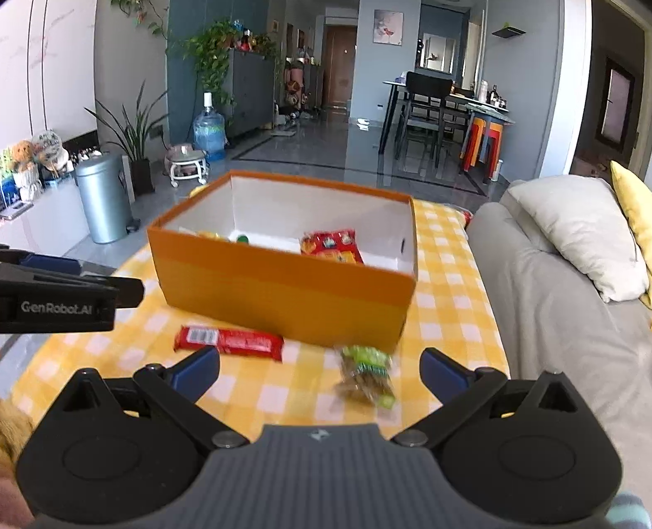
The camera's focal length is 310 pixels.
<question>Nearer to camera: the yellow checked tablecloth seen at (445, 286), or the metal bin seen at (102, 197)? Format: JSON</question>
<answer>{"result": "yellow checked tablecloth"}</answer>
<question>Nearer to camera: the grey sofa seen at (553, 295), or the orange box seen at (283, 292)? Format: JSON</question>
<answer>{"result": "orange box"}</answer>
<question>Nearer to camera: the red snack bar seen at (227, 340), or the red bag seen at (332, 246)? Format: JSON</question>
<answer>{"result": "red snack bar"}</answer>
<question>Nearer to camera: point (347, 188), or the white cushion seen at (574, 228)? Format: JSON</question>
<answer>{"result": "point (347, 188)"}</answer>
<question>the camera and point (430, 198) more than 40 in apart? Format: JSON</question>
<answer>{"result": true}</answer>
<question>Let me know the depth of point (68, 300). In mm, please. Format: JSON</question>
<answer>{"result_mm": 102}</answer>
